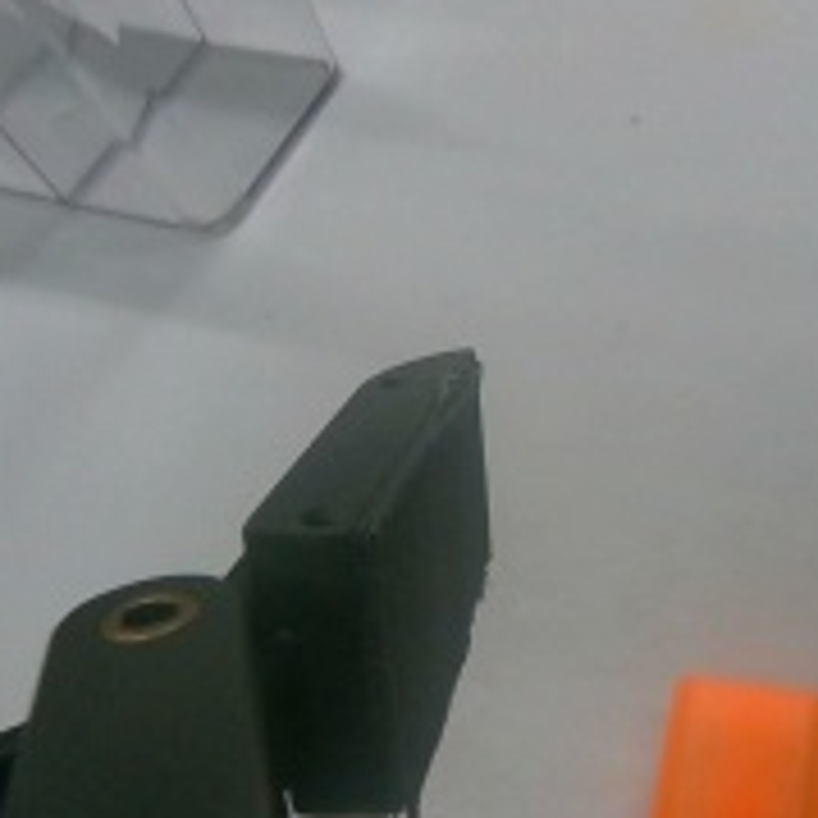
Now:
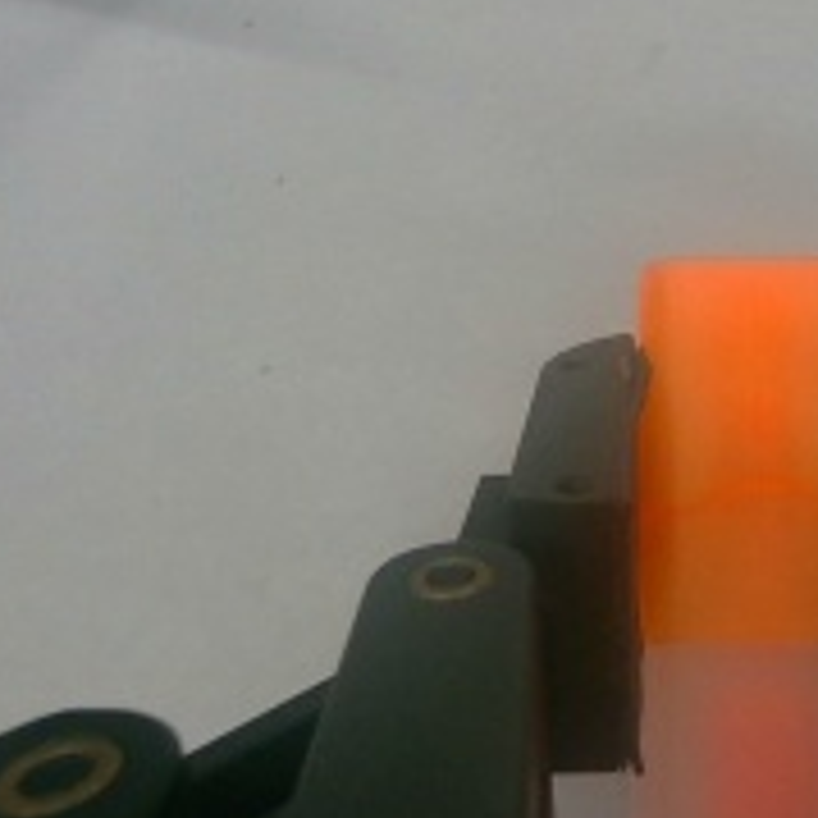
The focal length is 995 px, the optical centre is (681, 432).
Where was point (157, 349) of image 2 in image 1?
hidden
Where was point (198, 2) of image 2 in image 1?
[226, 298]
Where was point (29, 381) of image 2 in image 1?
hidden
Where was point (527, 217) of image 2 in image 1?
[511, 497]
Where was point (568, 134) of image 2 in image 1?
[547, 416]
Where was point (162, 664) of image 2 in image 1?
out of view
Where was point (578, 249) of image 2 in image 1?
[555, 526]
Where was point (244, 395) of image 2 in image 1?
hidden
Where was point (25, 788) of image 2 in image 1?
on the gripper
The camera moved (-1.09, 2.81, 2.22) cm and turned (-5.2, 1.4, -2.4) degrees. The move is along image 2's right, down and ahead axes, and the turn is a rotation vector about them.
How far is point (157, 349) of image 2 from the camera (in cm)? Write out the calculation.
Same point in image 1: hidden, so can't triangulate
Depth by eye ≈ 14.8 cm
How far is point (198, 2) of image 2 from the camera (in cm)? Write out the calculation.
Same point in image 1: (226, 298)
Lens distortion: small
Without the rotation = (226, 298) rotated by (5.2, -1.4, 2.4) degrees = (196, 182)
Shift in y = 182 − 2 = 180 px
Pixels from centre = 182 − 432 = -250 px
Depth = (focal length × move down − pixels from centre × move ahead) ÷ shift = (995 × 2.81 − (-250) × 2.22) ÷ 180 = (2795.95 − (-555)) ÷ 180 = 3350.95 ÷ 180 = 18.6 cm
